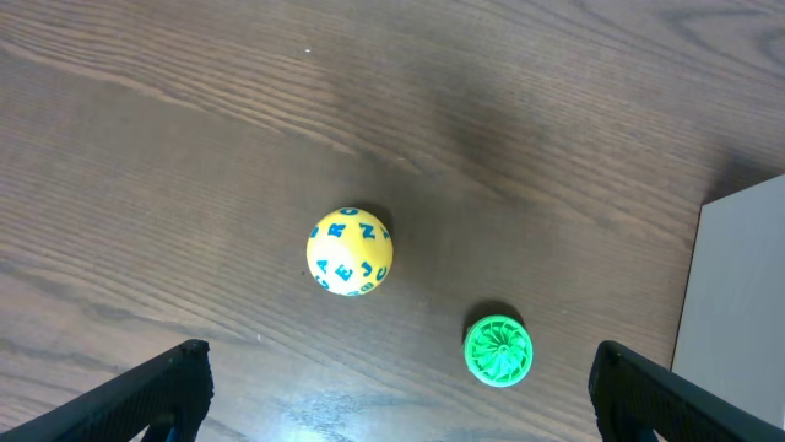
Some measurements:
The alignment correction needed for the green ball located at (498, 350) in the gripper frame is 78 millimetres right and 146 millimetres down.
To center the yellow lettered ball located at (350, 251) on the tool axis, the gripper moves 31 millimetres left and 69 millimetres down.
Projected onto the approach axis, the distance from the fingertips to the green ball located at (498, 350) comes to 155 millimetres.
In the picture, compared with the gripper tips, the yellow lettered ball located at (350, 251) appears higher.
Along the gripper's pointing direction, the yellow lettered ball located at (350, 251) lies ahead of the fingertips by 171 millimetres.
